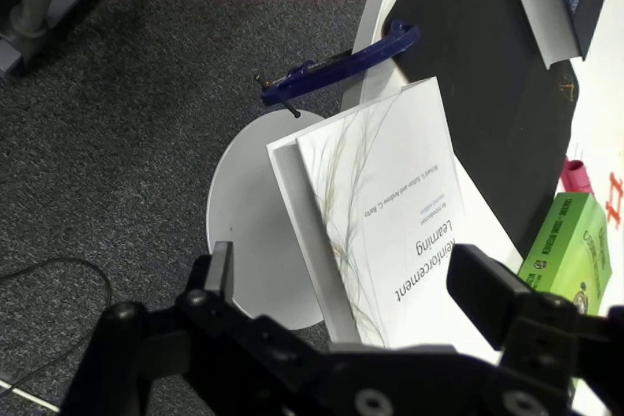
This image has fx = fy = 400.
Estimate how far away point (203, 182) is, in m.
1.07
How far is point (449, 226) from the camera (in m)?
0.37
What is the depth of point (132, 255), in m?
0.96
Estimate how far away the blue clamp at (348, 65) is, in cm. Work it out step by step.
True size ≈ 16.3 cm
Endpoints: (262, 102), (419, 35)
Size in the image = √((419 − 262)² + (102 − 35)²) = 171 px
Distance = focal length × true size / size in the image = 400 × 16.3 / 171 = 38.1 cm
